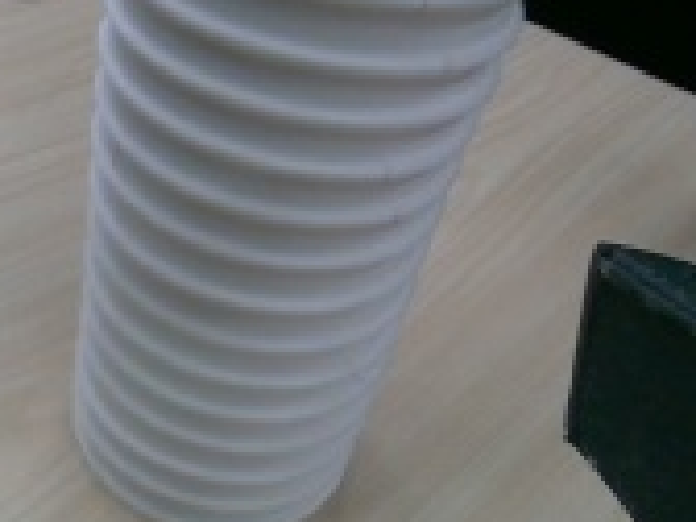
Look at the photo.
please estimate depth for pixel (395, 134)
Reply in plain English.
Maybe 18.5 centimetres.
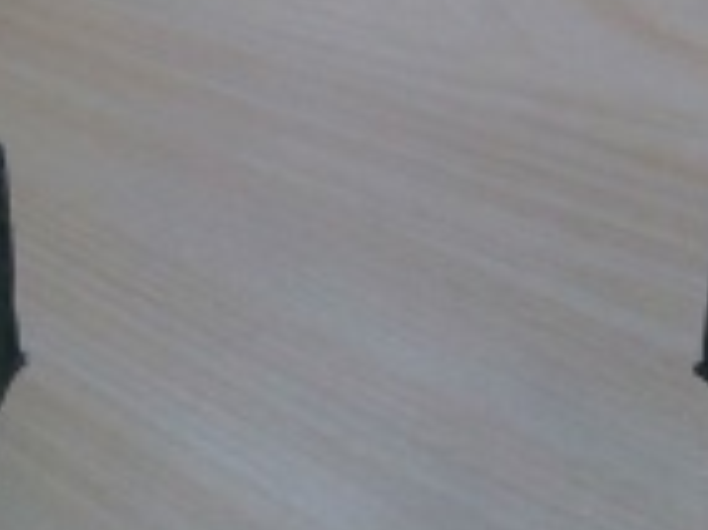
please estimate depth for pixel (621, 91)
Reply in plain English.
Maybe 19.4 centimetres.
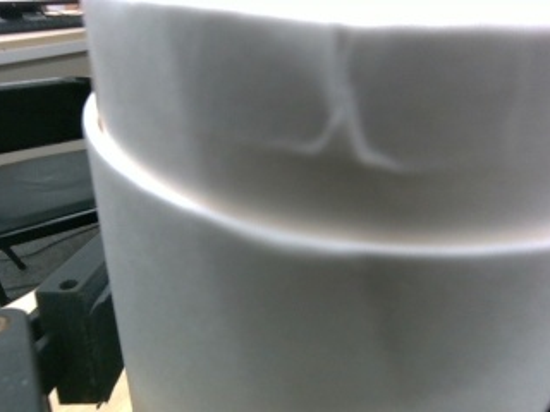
please estimate depth for pixel (83, 43)
Reply in plain English.
Maybe 139.6 centimetres.
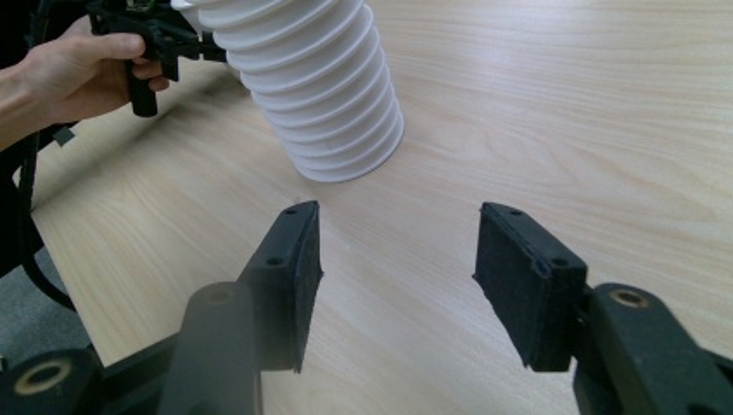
please estimate depth for pixel (49, 303)
Reply in plain English.
Maybe 139.3 centimetres.
